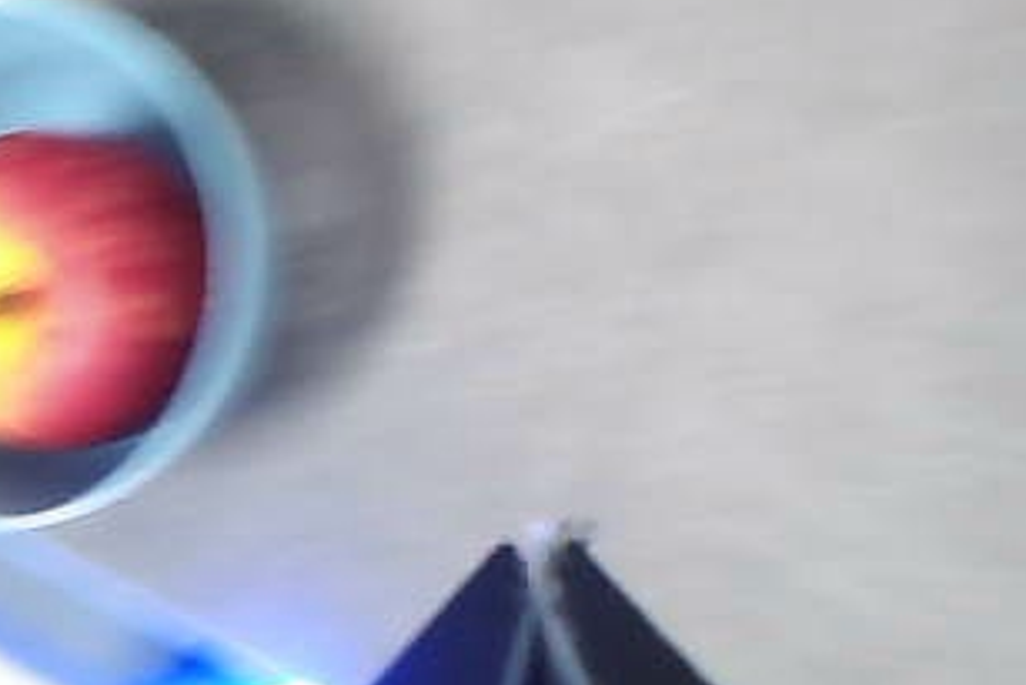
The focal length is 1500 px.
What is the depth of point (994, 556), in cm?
33.3
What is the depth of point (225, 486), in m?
0.382
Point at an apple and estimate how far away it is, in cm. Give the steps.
Location: (31, 279)
Edge pixels: (31, 131), (31, 449)
Size in pixels = 449 - 131 = 318 px
Physical size ~ 7.1 cm
Depth = focal length * physical size / size in pixels = 1500 * 7.1 / 318 = 33.5 cm
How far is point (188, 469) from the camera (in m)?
0.385
